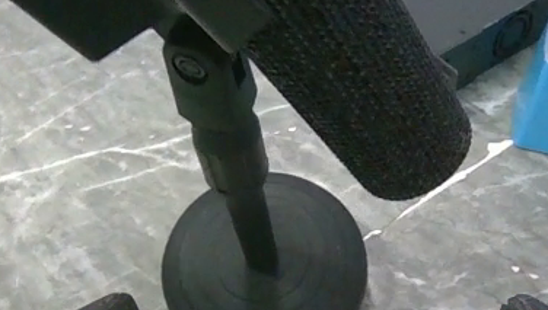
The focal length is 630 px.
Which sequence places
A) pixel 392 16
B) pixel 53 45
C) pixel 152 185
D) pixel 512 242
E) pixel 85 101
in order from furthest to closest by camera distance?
1. pixel 53 45
2. pixel 85 101
3. pixel 152 185
4. pixel 512 242
5. pixel 392 16

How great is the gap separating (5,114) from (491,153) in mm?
341

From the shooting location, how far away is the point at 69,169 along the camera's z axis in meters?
0.434

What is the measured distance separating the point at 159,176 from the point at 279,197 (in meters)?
0.094

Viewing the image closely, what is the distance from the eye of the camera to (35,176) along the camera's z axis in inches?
17.09

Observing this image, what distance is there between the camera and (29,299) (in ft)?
1.217

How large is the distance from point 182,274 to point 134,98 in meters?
0.178

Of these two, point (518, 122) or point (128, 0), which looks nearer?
point (128, 0)

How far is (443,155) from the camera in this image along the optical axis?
18.2 centimetres

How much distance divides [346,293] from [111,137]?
21.0 cm

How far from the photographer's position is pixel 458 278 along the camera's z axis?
34.1 centimetres

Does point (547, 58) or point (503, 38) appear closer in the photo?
point (547, 58)

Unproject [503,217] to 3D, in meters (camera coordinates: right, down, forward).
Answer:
(0.137, 0.037, 0.364)

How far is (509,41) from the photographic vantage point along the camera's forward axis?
43.8 centimetres

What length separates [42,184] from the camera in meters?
0.429

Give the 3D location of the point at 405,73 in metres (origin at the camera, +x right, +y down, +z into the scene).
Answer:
(0.036, -0.022, 0.170)

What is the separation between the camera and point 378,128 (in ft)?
0.575

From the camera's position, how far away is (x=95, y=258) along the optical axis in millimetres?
384

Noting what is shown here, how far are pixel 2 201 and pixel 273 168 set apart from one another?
0.175 metres

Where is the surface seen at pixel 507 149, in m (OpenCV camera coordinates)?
(0.151, -0.004, 0.398)

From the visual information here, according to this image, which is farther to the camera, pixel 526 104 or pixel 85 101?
pixel 85 101

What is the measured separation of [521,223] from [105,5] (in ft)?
0.902

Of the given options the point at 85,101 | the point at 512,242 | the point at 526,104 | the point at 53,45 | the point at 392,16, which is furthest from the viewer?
the point at 53,45
